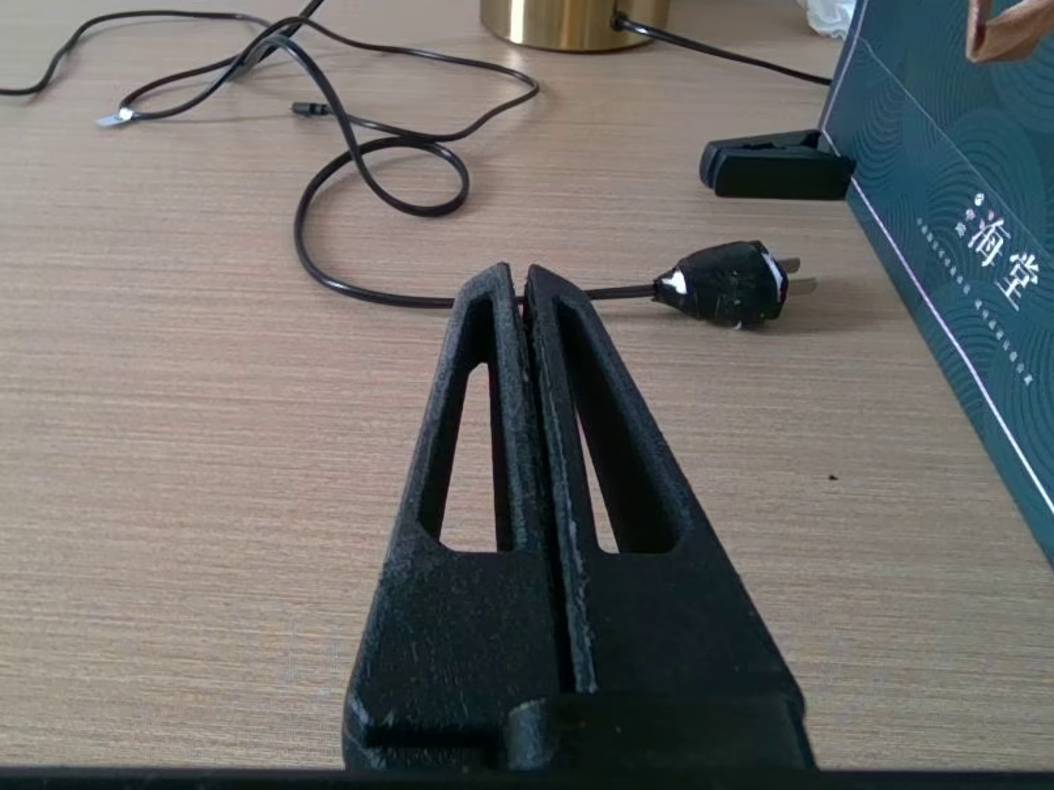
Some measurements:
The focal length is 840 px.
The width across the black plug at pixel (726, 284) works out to 31 millimetres.
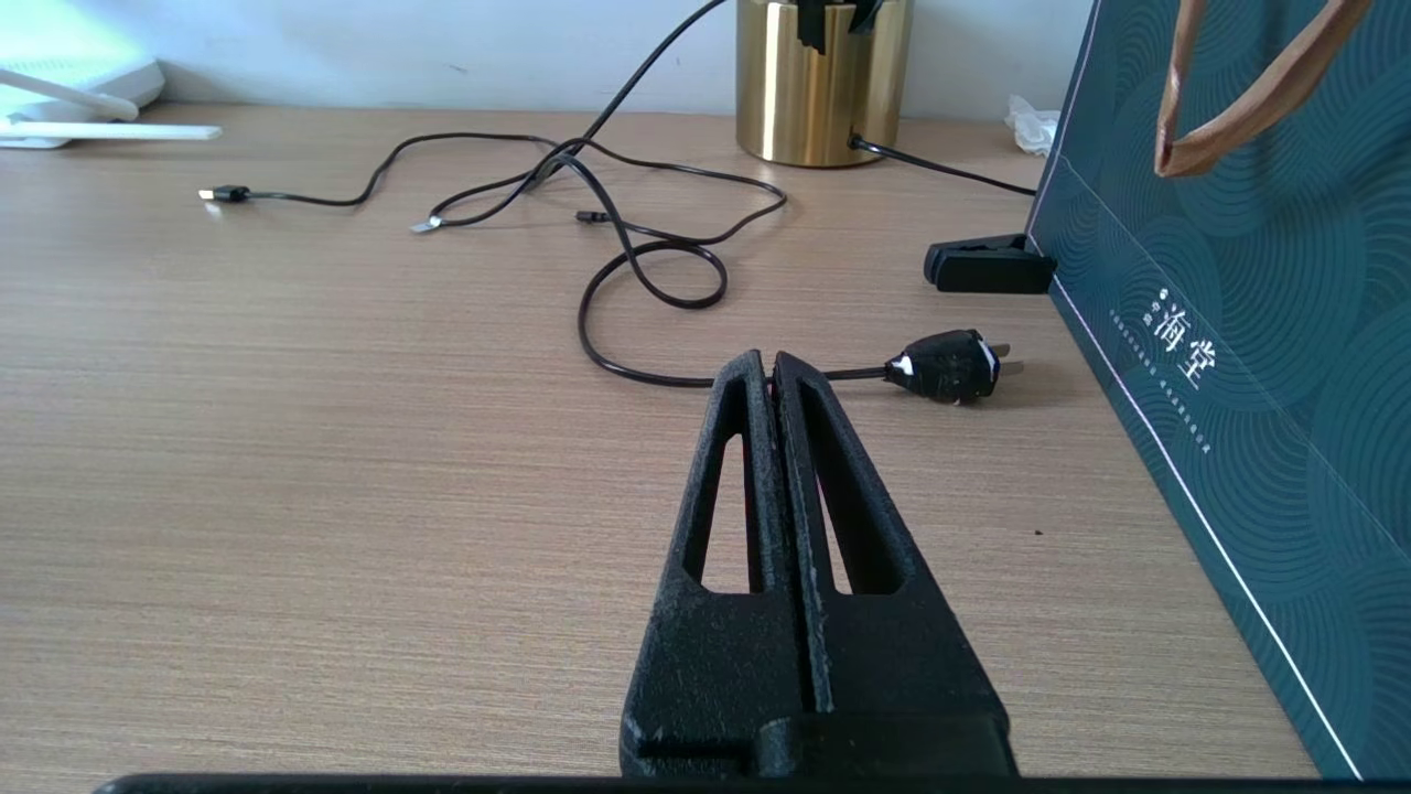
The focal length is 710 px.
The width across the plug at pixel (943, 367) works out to 30 millimetres.
